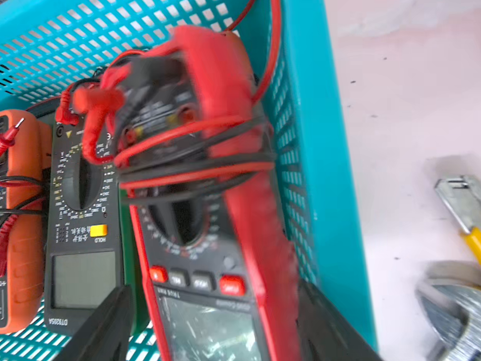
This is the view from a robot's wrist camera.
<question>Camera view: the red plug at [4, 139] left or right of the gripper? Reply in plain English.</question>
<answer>The side of the gripper that the red plug at [4, 139] is on is the left.</answer>
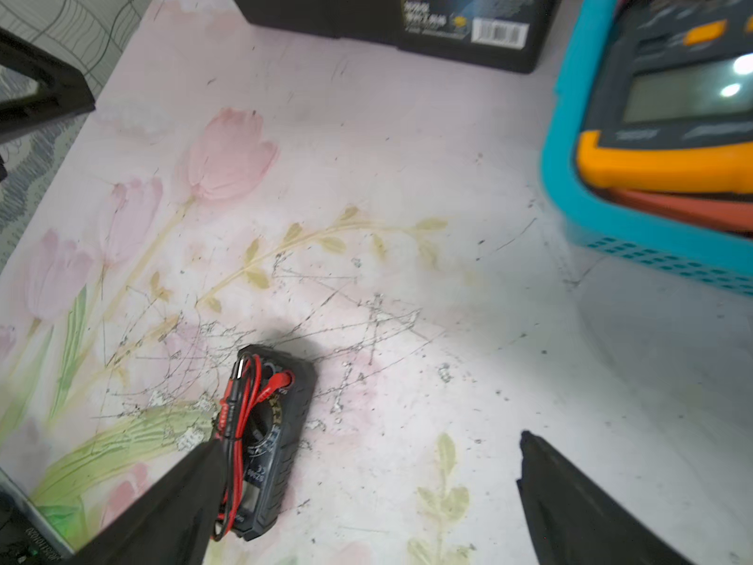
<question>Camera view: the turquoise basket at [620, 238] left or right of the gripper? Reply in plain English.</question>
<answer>The side of the gripper that the turquoise basket is on is the right.</answer>
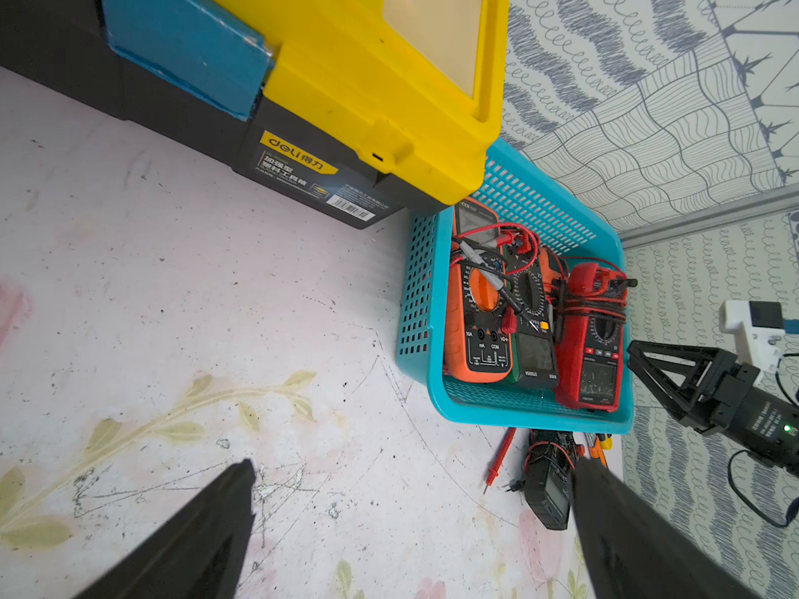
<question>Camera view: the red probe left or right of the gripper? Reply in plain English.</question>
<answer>The side of the gripper that the red probe is on is the right.</answer>
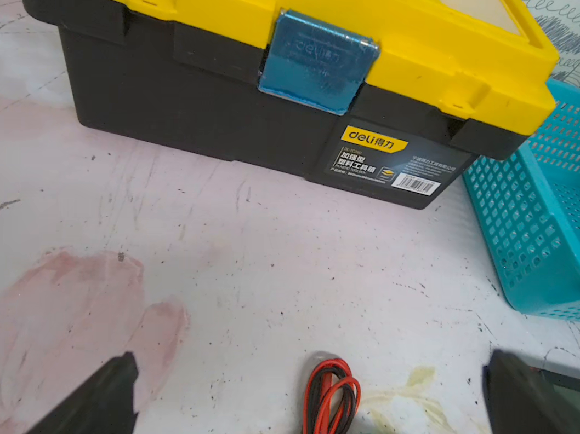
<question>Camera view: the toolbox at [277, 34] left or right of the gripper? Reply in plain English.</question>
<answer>The side of the gripper that the toolbox at [277, 34] is on is the left.</answer>
